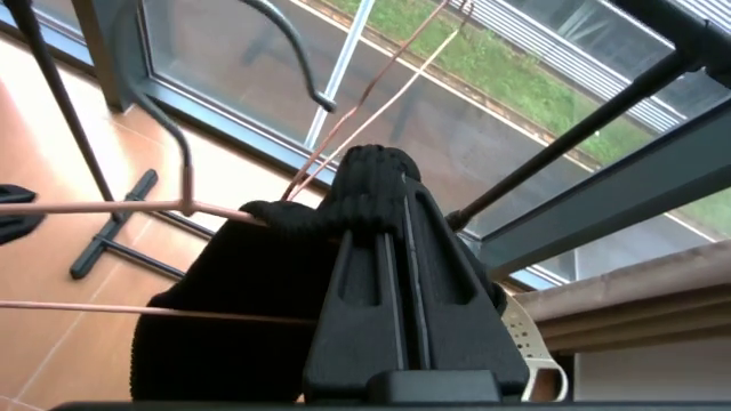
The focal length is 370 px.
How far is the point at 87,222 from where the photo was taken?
59.6 cm

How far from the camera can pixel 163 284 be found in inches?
23.74

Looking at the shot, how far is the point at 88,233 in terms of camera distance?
0.589m

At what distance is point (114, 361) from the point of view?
542 mm

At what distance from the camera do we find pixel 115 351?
54.8 cm

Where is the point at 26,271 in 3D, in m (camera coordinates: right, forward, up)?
(-0.495, 0.538, -0.096)

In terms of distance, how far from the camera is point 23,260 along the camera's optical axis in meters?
0.543

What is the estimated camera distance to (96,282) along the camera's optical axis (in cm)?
56.4

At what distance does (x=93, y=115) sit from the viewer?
65.7 cm

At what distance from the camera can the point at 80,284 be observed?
1.820 feet
